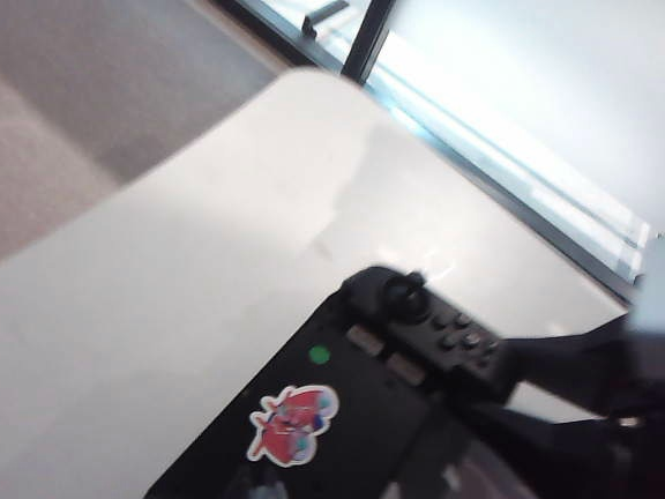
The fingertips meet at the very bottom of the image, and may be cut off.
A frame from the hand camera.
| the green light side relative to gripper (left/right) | Right. |
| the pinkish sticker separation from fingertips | 17 centimetres. |
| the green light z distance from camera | 28 centimetres. |
